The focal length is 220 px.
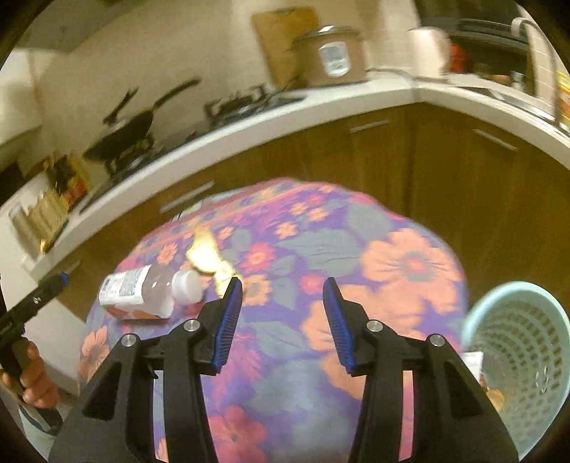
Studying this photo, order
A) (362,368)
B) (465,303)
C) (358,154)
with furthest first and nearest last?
1. (358,154)
2. (465,303)
3. (362,368)

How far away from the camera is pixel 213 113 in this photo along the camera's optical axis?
0.644 meters

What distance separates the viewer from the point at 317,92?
0.597 meters

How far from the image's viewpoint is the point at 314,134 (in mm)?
488

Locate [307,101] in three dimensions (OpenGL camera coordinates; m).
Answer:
(0.059, 0.331, -0.485)

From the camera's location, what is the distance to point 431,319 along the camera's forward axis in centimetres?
15.5

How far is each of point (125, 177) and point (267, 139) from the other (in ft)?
1.320

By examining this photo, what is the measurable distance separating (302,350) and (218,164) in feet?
1.344

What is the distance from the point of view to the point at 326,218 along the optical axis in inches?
11.65

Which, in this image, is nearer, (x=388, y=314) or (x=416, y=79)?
(x=388, y=314)

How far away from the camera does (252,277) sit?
260 millimetres

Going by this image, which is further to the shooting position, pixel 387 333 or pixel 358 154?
pixel 358 154

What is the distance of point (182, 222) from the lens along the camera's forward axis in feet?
1.376

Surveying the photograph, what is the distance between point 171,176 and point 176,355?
1.473 ft

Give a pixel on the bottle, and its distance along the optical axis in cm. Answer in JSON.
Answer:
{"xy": [137, 296], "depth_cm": 20.9}

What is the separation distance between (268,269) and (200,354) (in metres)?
0.198

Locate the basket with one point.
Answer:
(517, 360)

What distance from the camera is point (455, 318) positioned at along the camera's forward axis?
0.481 feet

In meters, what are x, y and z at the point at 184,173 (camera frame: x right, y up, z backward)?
(-0.216, 0.126, -0.430)
